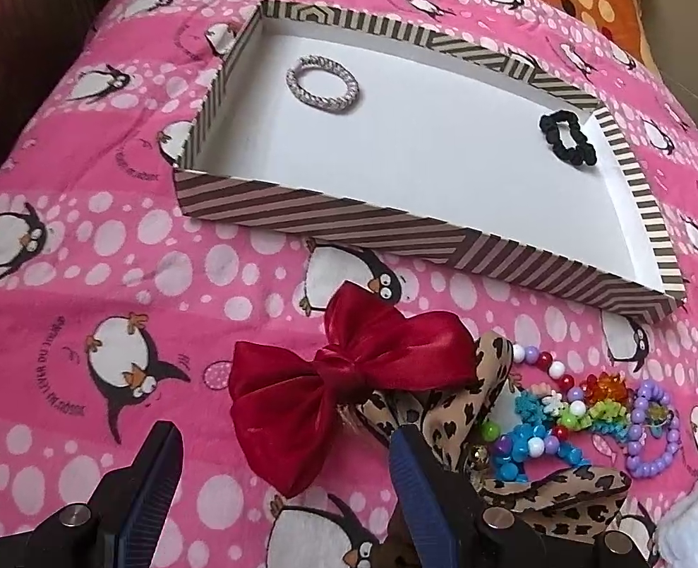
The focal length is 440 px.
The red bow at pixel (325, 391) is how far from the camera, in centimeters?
16.9 centimeters
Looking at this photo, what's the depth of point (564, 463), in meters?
0.195 meters
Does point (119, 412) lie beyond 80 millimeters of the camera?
yes
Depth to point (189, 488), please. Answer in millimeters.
155 millimeters
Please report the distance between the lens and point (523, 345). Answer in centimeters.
22.8 centimeters
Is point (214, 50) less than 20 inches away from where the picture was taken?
yes
